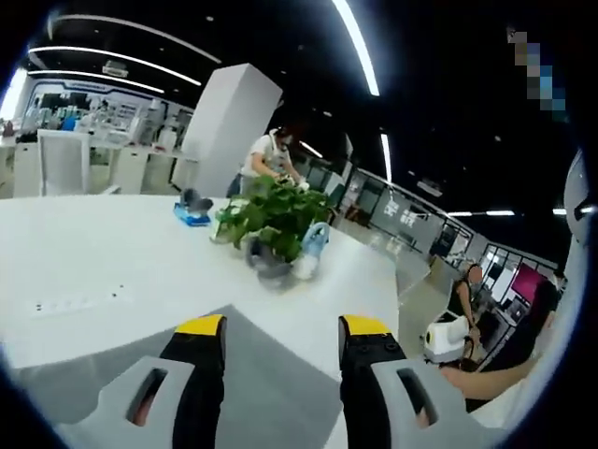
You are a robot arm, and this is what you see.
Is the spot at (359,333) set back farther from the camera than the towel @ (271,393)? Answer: No.
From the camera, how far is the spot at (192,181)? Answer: About 299.3cm.
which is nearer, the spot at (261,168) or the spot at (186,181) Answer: The spot at (261,168).
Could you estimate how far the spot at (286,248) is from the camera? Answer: About 60.8cm.
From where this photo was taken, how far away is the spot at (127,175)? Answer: About 178.8cm.
